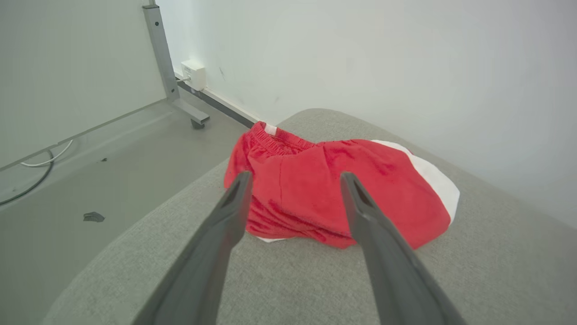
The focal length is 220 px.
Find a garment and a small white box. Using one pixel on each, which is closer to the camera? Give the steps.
Garment: at (295, 166), depth ≈ 24.2 cm
Small white box: at (193, 70), depth ≈ 84.9 cm
Comparison: 24.2 < 84.9
Answer: garment
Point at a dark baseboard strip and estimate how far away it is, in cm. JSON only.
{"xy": [199, 94], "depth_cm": 94.2}
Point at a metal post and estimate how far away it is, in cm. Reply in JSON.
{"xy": [199, 116], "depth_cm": 80.5}
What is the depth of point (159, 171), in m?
0.703
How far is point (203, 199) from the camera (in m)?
0.249
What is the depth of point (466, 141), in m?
0.464
